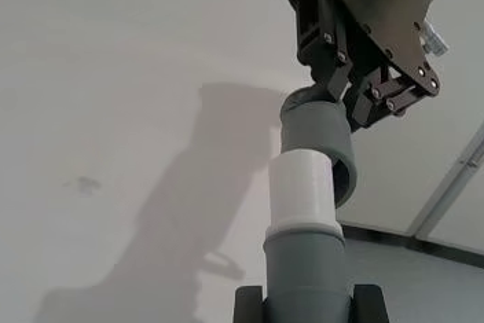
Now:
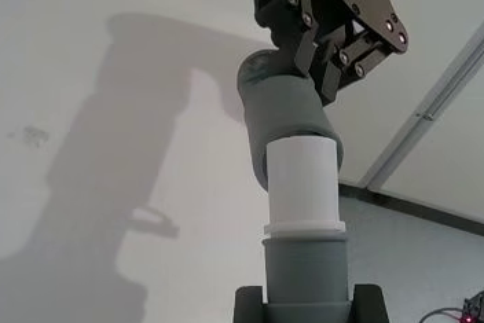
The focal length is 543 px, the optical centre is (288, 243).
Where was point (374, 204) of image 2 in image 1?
[423, 252]
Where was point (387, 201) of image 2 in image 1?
[436, 249]
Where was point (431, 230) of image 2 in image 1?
[483, 277]
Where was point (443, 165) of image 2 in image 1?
out of view
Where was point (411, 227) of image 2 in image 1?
[463, 274]
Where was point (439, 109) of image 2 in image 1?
out of view
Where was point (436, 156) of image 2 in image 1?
out of view
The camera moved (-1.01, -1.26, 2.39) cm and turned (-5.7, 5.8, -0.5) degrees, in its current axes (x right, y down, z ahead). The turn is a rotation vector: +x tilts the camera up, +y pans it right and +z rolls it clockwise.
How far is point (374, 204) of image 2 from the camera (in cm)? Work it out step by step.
In image 1: (423, 252)
Lens distortion: small
With the camera's turn undone = (423, 252) rotated by (5.7, -5.8, 0.5) degrees = (366, 199)
Disparity in x = 366 - 374 = -8 px, too small to triangulate
Estimated depth ≈ 121.5 cm
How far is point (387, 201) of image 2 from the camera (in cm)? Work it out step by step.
In image 1: (436, 249)
Lens distortion: small
With the camera's turn undone = (436, 249) rotated by (5.7, -5.8, 0.5) degrees = (379, 196)
Disparity in x = 379 - 387 = -8 px, too small to triangulate
Estimated depth ≈ 123.9 cm
